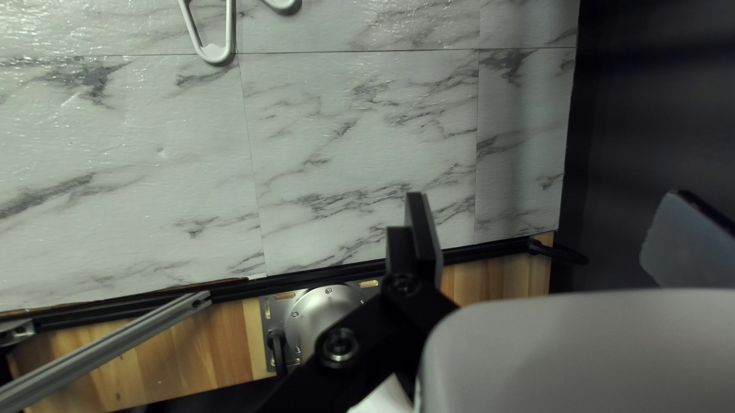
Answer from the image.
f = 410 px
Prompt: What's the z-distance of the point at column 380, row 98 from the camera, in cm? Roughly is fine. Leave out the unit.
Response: 53

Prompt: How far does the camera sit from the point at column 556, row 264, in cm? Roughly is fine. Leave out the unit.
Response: 73

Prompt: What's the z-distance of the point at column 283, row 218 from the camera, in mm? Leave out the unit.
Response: 534

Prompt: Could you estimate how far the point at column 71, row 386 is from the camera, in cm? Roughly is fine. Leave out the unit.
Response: 51

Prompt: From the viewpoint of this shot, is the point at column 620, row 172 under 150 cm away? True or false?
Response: True.

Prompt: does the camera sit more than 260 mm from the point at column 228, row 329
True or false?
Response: True.

